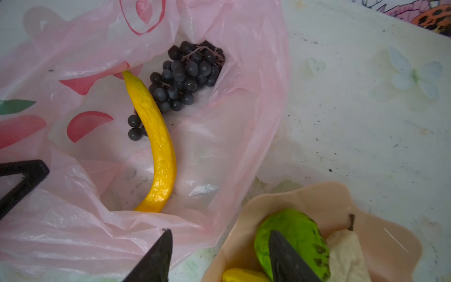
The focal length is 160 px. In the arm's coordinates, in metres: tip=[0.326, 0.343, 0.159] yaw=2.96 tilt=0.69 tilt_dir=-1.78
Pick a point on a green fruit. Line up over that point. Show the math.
Green fruit: pixel (292, 227)
Where the gripper would land: (217, 209)
Gap right in the image ≈ 0.075 m
Gap up in the image ≈ -0.008 m
Image right, in the arm's axes = (cos(yaw), sin(yaw)) = (cos(2.96), sin(2.96)) = (-0.984, 0.181)
Image up, in the arm's axes = (-sin(yaw), cos(yaw)) = (-0.181, -0.984)
Move = gap right · image right + gap up · image up = 0.075 · (-0.984, 0.181) + (-0.008) · (-0.181, -0.984) = (-0.072, 0.021) m
Target = tip + move = (0.326, 0.343) + (-0.072, 0.021) = (0.254, 0.364) m
Length of the move = √((-0.072)² + 0.021²) = 0.075 m
Already lined up (within 0.02 m)? 0.075 ≥ 0.02, so no
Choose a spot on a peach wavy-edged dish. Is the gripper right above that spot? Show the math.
Peach wavy-edged dish: pixel (383, 237)
Where the gripper would land: (217, 209)
Gap right in the image ≈ 0.192 m
Gap up in the image ≈ -0.025 m
Image right, in the arm's axes = (cos(yaw), sin(yaw)) = (cos(2.96), sin(2.96)) = (-0.984, 0.181)
Image up, in the arm's axes = (-sin(yaw), cos(yaw)) = (-0.181, -0.984)
Move = gap right · image right + gap up · image up = 0.192 · (-0.984, 0.181) + (-0.025) · (-0.181, -0.984) = (-0.184, 0.059) m
Target = tip + move = (0.326, 0.343) + (-0.184, 0.059) = (0.142, 0.402) m
Length of the move = √((-0.184)² + 0.059²) = 0.193 m
Lined up (within 0.02 m)? 0.193 ≥ 0.02, so no
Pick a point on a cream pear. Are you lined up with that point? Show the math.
Cream pear: pixel (346, 254)
Where the gripper would land: (217, 209)
Gap right in the image ≈ 0.140 m
Gap up in the image ≈ -0.037 m
Image right, in the arm's axes = (cos(yaw), sin(yaw)) = (cos(2.96), sin(2.96)) = (-0.984, 0.181)
Image up, in the arm's axes = (-sin(yaw), cos(yaw)) = (-0.181, -0.984)
Move = gap right · image right + gap up · image up = 0.140 · (-0.984, 0.181) + (-0.037) · (-0.181, -0.984) = (-0.131, 0.062) m
Target = tip + move = (0.326, 0.343) + (-0.131, 0.062) = (0.195, 0.405) m
Length of the move = √((-0.131)² + 0.062²) = 0.145 m
Lined up (within 0.02 m)? 0.145 ≥ 0.02, so no
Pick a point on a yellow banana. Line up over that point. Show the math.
Yellow banana: pixel (158, 146)
Where the gripper would land: (217, 209)
Gap right in the image ≈ -0.075 m
Gap up in the image ≈ 0.078 m
Image right, in the arm's axes = (cos(yaw), sin(yaw)) = (cos(2.96), sin(2.96)) = (-0.984, 0.181)
Image up, in the arm's axes = (-sin(yaw), cos(yaw)) = (-0.181, -0.984)
Move = gap right · image right + gap up · image up = -0.075 · (-0.984, 0.181) + 0.078 · (-0.181, -0.984) = (0.060, -0.090) m
Target = tip + move = (0.326, 0.343) + (0.060, -0.090) = (0.386, 0.253) m
Length of the move = √(0.060² + (-0.090)²) = 0.108 m
Already lined up (within 0.02 m)? 0.108 ≥ 0.02, so no
